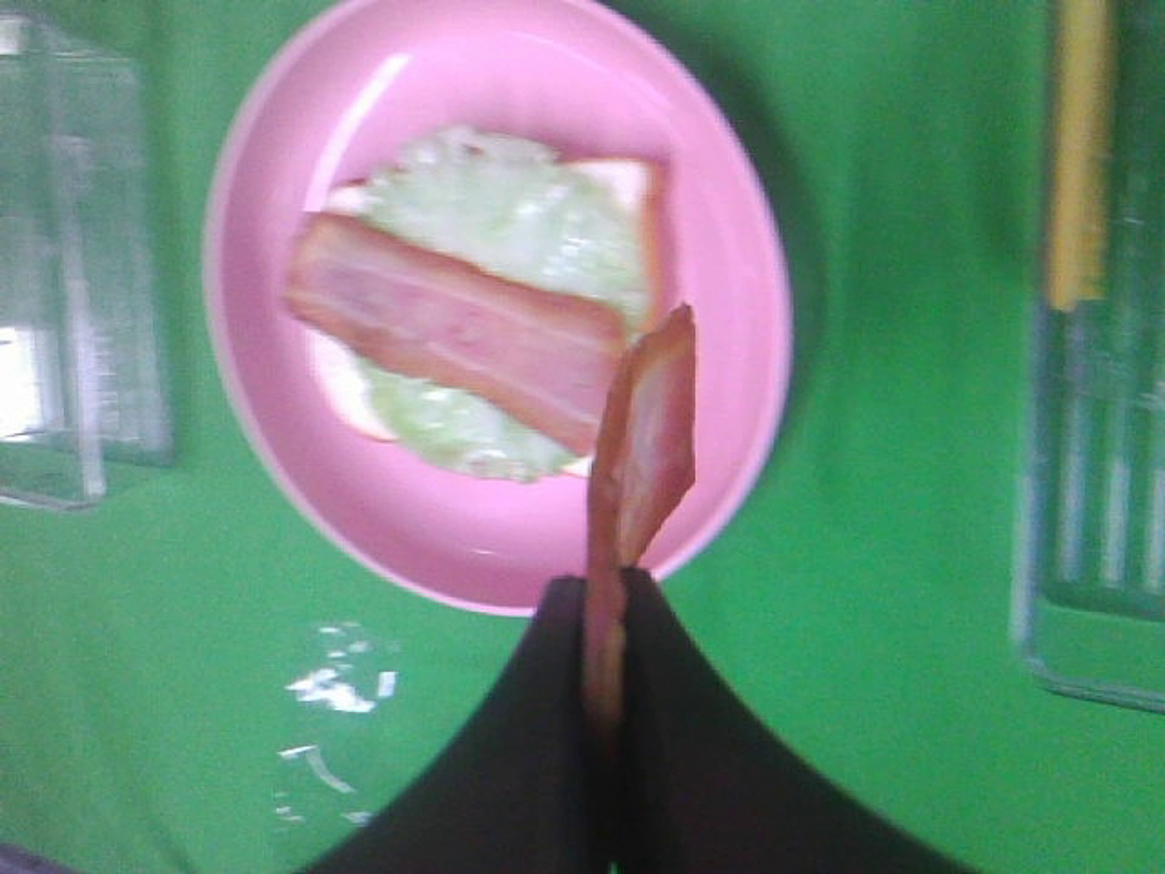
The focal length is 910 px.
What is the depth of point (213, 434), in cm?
38.4
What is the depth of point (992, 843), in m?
0.298
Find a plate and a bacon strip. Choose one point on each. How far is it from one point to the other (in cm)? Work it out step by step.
Plate: pixel (565, 73), depth ≈ 30.3 cm
Bacon strip: pixel (419, 310), depth ≈ 30.3 cm
Offset in the image plane ≈ 9.2 cm
Depth offset = 30.3 - 30.3 = 0.0 cm
Total distance = √(offset in the image plane² + depth offset²) = √(9.2² + 0.0²) = 9.2 cm
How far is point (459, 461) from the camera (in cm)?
31.0
